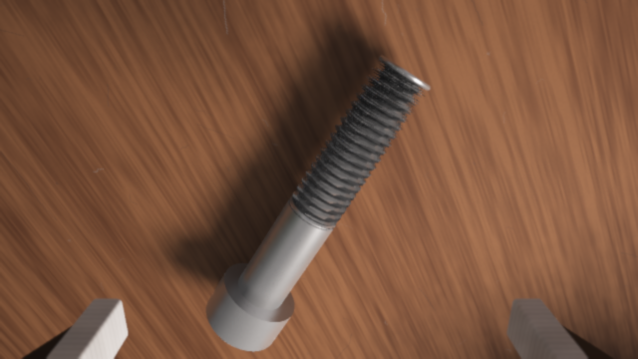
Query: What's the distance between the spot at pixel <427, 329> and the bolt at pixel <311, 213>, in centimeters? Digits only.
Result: 9.1
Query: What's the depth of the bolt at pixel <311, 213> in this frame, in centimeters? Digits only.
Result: 14.3
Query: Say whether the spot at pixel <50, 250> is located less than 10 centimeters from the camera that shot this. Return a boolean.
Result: false
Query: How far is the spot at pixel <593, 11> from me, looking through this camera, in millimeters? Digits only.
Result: 142
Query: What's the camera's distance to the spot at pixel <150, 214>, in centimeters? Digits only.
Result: 17.0
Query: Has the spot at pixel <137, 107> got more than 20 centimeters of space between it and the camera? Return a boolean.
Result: false
